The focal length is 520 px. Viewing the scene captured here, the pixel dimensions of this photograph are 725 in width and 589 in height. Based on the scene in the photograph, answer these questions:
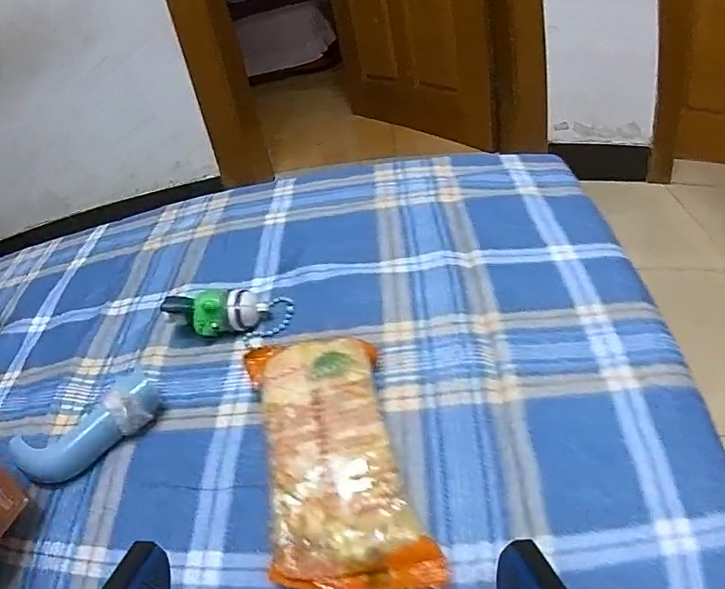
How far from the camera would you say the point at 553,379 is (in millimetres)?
187

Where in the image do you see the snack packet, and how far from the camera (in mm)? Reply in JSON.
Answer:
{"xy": [338, 470], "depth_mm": 147}

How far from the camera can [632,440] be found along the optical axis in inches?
6.30

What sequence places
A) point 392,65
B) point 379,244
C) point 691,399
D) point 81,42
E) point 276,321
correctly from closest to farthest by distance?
point 691,399, point 276,321, point 379,244, point 81,42, point 392,65

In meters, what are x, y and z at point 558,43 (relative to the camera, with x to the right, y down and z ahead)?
(0.543, -0.731, 1.279)

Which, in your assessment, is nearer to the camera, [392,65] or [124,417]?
[124,417]

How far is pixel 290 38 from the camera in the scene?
117.45 inches

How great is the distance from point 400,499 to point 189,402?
0.356 ft

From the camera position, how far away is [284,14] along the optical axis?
289.7 cm

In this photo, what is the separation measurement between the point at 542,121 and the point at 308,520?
1.51 m

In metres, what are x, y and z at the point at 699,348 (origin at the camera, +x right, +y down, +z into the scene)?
(0.707, 0.073, 0.930)

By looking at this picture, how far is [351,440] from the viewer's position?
0.507 ft

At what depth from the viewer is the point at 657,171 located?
148.2 cm

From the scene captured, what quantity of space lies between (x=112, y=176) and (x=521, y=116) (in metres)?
1.27

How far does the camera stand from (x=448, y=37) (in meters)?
1.62

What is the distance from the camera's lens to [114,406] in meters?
0.19

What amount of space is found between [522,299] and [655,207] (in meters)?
1.43

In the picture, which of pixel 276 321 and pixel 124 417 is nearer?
pixel 124 417
